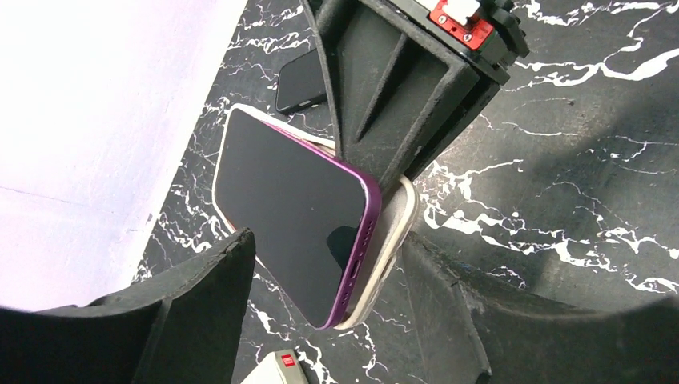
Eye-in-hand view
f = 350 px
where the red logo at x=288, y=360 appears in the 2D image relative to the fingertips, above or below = Below.
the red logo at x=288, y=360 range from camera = 34.6 centimeters.
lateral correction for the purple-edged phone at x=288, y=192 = Left.
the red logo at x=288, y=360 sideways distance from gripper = 4.2 centimeters to the left.
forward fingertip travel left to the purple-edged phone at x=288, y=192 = 2.7 centimeters.
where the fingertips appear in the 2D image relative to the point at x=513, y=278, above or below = Above.
